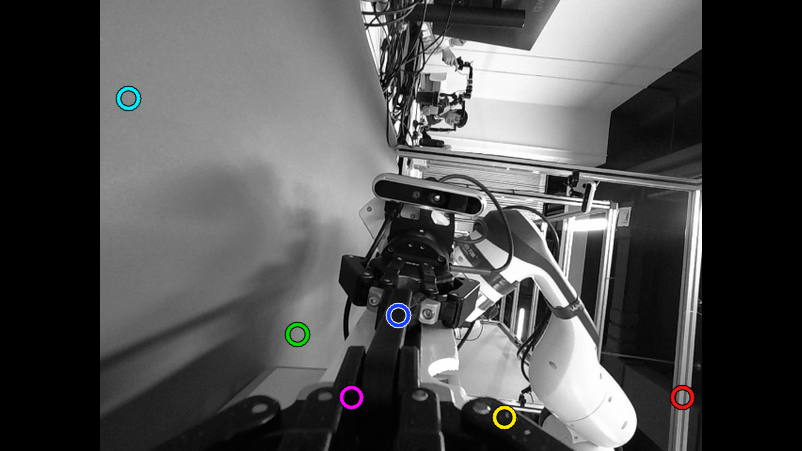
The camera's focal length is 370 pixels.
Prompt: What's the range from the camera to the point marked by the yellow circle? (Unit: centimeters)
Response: 10.5 cm or so.

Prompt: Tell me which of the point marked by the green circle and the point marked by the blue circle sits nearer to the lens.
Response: Closer: the point marked by the blue circle

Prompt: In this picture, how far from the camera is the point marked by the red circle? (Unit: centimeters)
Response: It's 141.2 cm away.

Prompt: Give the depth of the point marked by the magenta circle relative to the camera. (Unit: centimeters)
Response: Roughly 12.5 cm from the viewpoint.

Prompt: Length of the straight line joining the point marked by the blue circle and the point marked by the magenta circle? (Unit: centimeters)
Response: ~5.7 cm

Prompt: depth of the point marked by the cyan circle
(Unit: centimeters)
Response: 20.0 cm from the camera.

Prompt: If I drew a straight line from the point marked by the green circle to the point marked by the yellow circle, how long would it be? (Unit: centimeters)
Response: Best guess: 45.8 cm.

